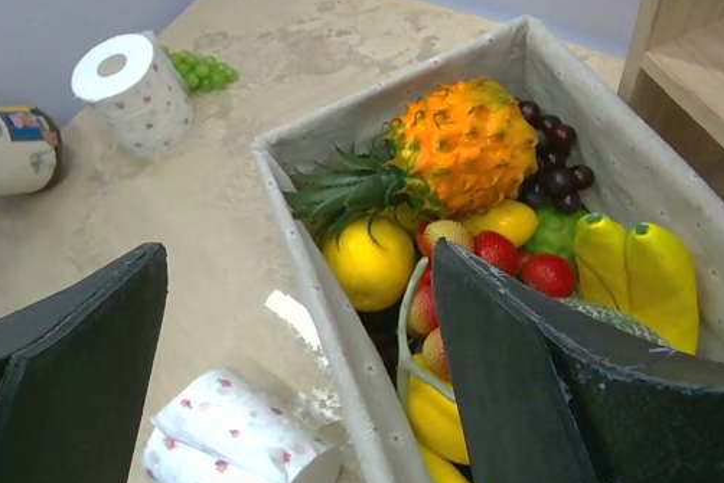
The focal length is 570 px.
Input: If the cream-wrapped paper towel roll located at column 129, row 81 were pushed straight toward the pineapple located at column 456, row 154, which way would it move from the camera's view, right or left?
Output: right
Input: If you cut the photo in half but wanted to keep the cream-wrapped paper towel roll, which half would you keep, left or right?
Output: left
